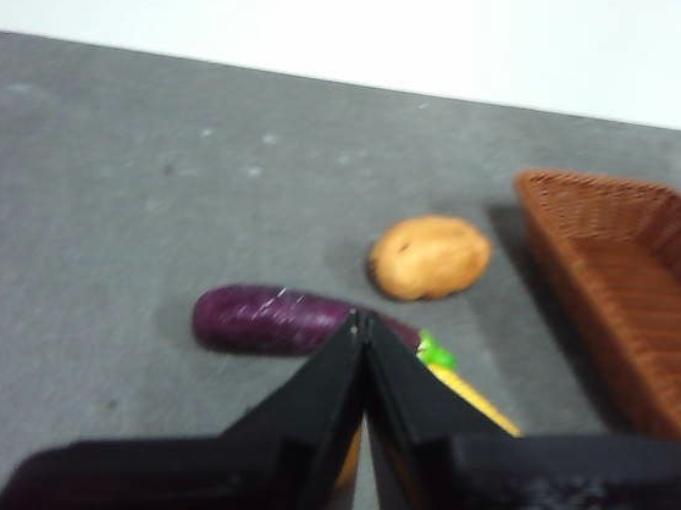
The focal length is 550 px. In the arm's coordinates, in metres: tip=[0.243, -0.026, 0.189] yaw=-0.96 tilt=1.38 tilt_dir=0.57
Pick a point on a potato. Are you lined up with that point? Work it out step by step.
Potato: pixel (430, 258)
Spot straight below the gripper: below the image
Gap right in the image ≈ 0.079 m
Gap up in the image ≈ 0.234 m
Image right, in the arm's axes = (cos(yaw), sin(yaw)) = (cos(-0.96), sin(-0.96)) = (0.574, -0.819)
Image up, in the arm's axes = (-sin(yaw), cos(yaw)) = (0.819, 0.574)
Move = gap right × image right + gap up × image up = 0.079 × (0.574, -0.819) + 0.234 × (0.819, 0.574) = (0.237, 0.070) m
Target = tip + move = (0.243, -0.026) + (0.237, 0.070) = (0.480, 0.044) m
Length of the move = √(0.237² + 0.070²) = 0.247 m
Lined up (within 0.02 m)? 0.247 ≥ 0.02, so no
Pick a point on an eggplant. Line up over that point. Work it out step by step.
Eggplant: pixel (282, 320)
Spot straight below the gripper: below the image
Gap right in the image ≈ -0.018 m
Gap up in the image ≈ 0.157 m
Image right, in the arm's axes = (cos(yaw), sin(yaw)) = (cos(-0.96), sin(-0.96)) = (0.574, -0.819)
Image up, in the arm's axes = (-sin(yaw), cos(yaw)) = (0.819, 0.574)
Move = gap right × image right + gap up × image up = -0.018 × (0.574, -0.819) + 0.157 × (0.819, 0.574) = (0.118, 0.105) m
Target = tip + move = (0.243, -0.026) + (0.118, 0.105) = (0.361, 0.079) m
Length of the move = √(0.118² + 0.105²) = 0.158 m
Already lined up (within 0.02 m)? 0.158 ≥ 0.02, so no
